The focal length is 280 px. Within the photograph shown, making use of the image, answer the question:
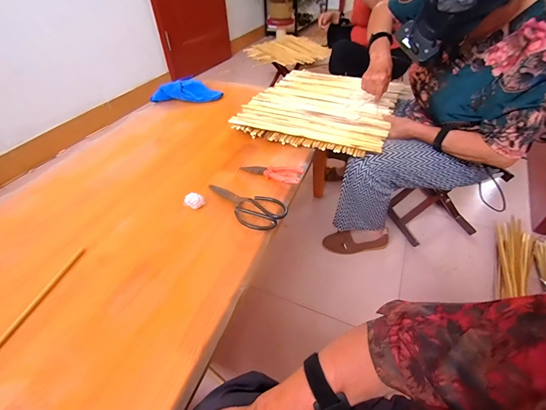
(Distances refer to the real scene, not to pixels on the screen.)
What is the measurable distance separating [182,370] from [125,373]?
7.4 cm

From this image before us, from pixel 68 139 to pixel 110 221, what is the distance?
1.28m

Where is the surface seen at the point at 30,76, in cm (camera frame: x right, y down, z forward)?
(-117.2, -62.0, 136.6)

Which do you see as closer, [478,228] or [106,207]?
[106,207]

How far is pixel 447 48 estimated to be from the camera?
703mm

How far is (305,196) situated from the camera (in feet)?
4.08

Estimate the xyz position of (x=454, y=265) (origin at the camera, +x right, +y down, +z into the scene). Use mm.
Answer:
(633, 209, 989)

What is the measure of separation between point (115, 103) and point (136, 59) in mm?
292

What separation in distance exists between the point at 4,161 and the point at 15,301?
1213mm

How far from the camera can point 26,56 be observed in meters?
1.35

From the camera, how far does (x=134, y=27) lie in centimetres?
163.8

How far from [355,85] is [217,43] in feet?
5.54

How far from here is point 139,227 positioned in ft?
1.83

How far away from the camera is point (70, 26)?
4.710ft

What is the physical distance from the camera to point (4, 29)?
1269 millimetres

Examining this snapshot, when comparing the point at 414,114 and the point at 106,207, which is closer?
the point at 106,207

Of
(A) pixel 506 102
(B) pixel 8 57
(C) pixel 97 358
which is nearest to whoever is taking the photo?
(C) pixel 97 358

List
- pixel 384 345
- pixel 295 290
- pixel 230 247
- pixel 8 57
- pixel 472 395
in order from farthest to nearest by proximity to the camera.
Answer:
pixel 8 57 → pixel 295 290 → pixel 230 247 → pixel 384 345 → pixel 472 395

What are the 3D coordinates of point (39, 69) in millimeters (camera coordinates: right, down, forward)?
(-1146, -666, 1391)

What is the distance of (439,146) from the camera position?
2.399ft

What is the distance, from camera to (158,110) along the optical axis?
2.950ft

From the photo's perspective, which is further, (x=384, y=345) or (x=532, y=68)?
(x=532, y=68)

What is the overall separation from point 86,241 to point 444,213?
1175mm
